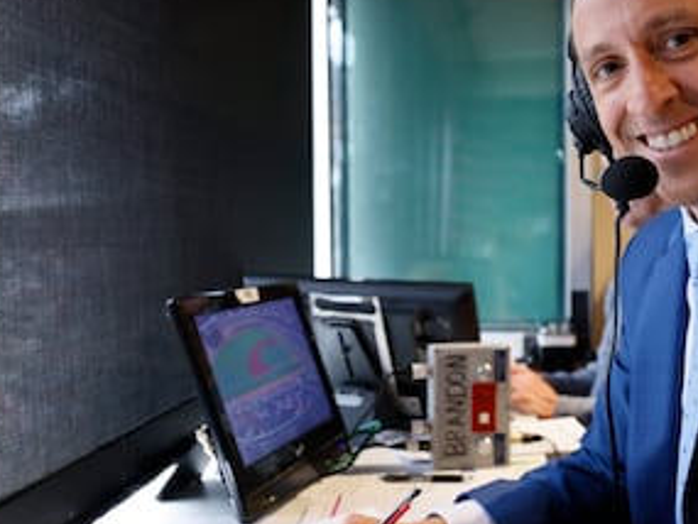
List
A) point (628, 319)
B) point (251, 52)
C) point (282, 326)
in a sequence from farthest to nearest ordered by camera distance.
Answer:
point (251, 52), point (282, 326), point (628, 319)

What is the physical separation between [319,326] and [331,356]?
8cm

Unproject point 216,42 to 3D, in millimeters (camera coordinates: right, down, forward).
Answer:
(-284, -475, 2179)

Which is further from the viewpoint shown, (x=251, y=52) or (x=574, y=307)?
(x=574, y=307)

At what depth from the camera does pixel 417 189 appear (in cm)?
357

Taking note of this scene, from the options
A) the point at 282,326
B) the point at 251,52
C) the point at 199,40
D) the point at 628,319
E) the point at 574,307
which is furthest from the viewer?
the point at 574,307

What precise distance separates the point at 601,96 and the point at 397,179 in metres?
2.40

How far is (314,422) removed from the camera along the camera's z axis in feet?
5.48

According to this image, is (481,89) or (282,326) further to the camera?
(481,89)

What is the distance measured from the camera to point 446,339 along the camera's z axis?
2.04 m

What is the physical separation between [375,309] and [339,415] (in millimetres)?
341

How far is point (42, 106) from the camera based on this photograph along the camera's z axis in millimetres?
1380

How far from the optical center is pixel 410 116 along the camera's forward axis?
3.57m

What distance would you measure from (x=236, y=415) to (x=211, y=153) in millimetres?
844

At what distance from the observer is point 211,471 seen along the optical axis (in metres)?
1.73

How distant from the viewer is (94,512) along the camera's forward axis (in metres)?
1.43

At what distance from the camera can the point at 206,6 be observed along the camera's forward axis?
6.95ft

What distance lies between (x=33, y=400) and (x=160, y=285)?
52cm

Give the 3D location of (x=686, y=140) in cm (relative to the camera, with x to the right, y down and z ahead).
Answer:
(39, -14, 109)

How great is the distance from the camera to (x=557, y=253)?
3.46 m

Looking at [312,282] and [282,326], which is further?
[312,282]

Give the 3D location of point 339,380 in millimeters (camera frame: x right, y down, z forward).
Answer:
(-22, 282, 2297)

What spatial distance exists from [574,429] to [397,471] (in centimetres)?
53
